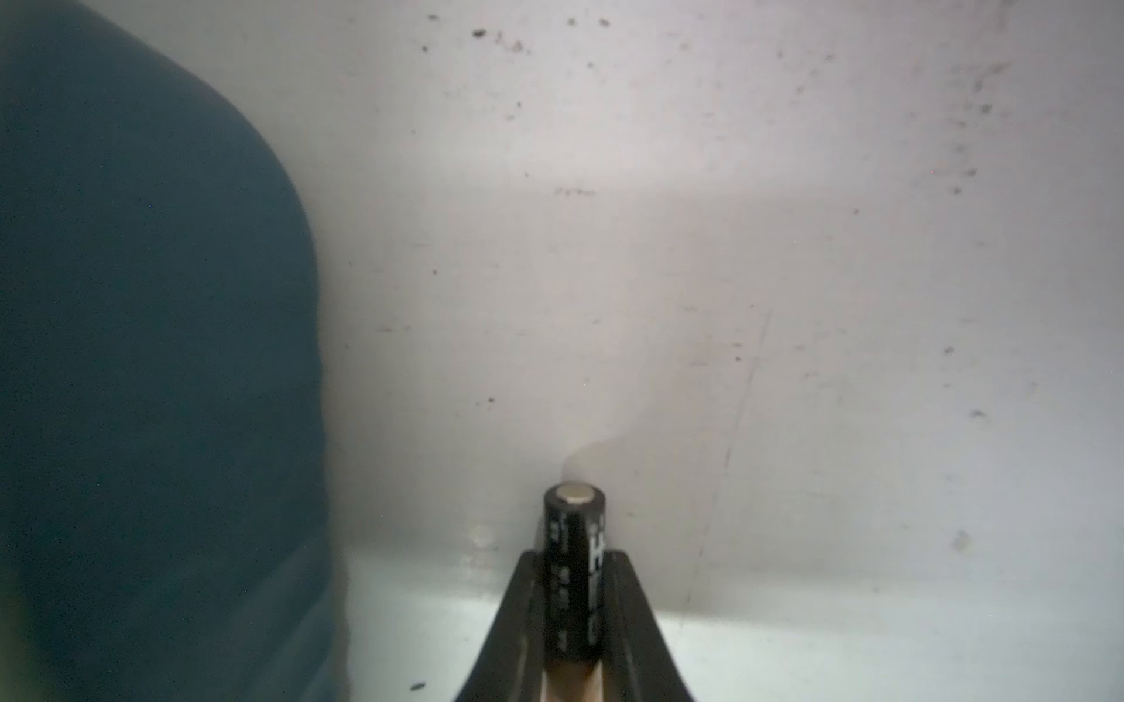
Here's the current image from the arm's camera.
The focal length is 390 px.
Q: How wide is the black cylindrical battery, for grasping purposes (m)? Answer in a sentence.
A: The real-world width of the black cylindrical battery is close to 0.012 m.
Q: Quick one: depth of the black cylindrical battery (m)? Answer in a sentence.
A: The black cylindrical battery has a depth from the camera of 0.083 m.
